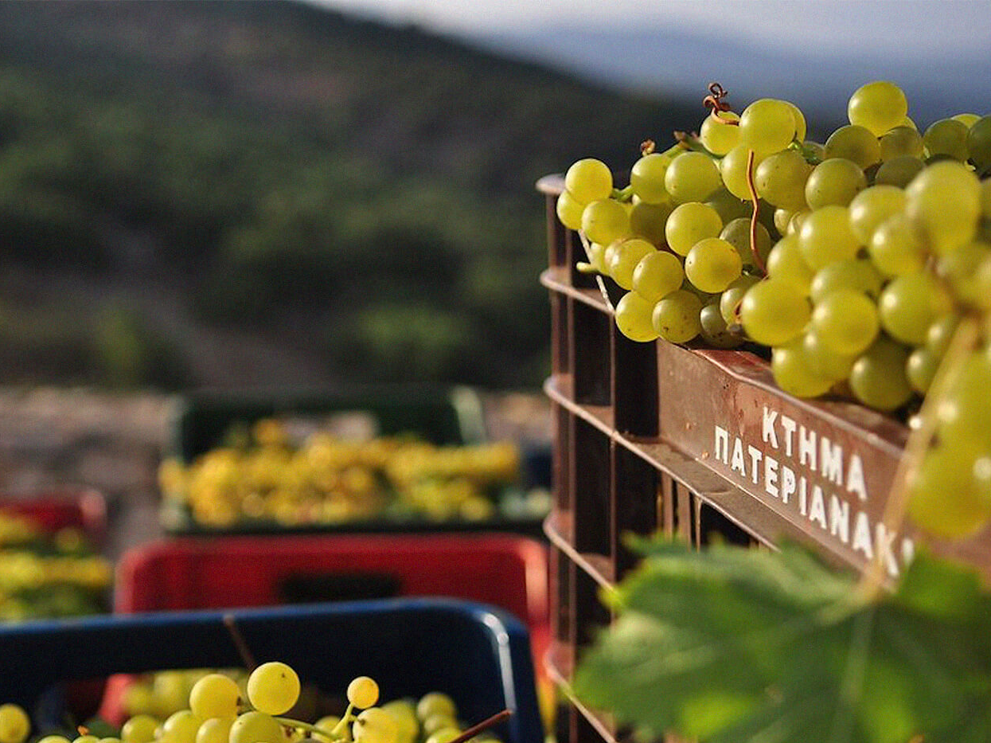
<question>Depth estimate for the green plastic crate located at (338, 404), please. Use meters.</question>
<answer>2.03 m</answer>
